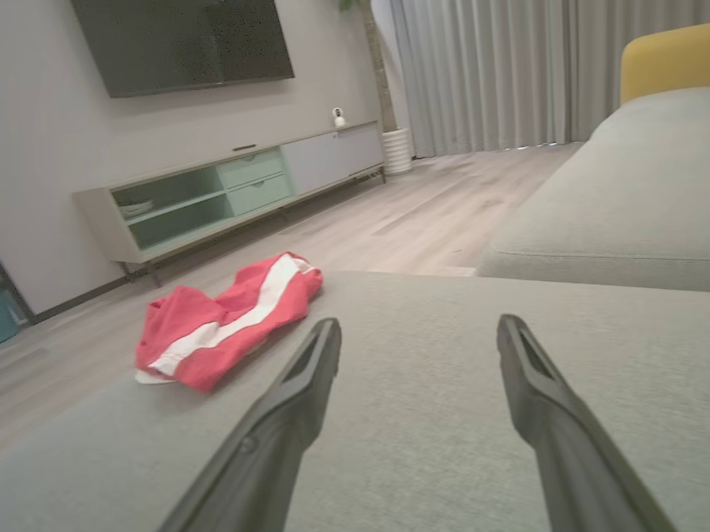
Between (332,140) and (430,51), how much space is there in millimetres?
1695

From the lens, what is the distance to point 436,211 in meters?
2.13

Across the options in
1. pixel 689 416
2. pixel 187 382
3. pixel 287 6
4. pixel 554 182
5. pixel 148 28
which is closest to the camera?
pixel 689 416

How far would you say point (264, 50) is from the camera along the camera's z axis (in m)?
2.71

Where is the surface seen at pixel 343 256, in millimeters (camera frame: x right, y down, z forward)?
(-46, -39, 1774)

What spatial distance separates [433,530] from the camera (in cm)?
16.7

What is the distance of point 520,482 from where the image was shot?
0.17 metres

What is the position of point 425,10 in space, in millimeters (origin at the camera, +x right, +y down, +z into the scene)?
(641, -2311, 3617)

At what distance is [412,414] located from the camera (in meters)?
0.24

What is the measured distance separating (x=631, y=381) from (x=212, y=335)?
346 mm

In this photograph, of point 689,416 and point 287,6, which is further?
point 287,6

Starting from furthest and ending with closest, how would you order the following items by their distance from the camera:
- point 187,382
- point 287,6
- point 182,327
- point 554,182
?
1. point 287,6
2. point 554,182
3. point 182,327
4. point 187,382

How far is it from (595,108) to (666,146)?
2.78 meters

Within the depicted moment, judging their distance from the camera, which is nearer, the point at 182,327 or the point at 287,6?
the point at 182,327

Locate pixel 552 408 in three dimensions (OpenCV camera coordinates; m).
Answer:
(0.039, 0.028, 0.070)

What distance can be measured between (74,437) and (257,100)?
2776 mm

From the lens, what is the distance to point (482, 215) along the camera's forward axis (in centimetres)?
185.0

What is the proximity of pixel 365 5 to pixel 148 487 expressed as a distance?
376.9 centimetres

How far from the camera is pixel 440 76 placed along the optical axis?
3.76 m

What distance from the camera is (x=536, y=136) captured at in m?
3.38

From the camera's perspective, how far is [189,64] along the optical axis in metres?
2.36

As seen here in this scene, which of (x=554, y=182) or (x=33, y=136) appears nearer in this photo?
(x=554, y=182)

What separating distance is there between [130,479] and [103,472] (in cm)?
3.4
